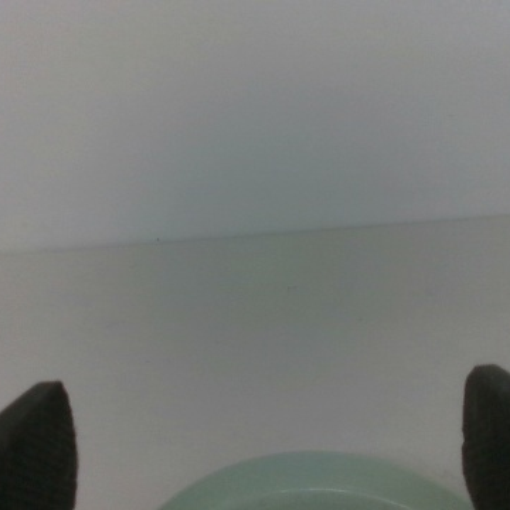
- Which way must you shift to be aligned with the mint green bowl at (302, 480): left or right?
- Right.
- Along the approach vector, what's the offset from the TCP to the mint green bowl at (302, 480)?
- 18 cm.
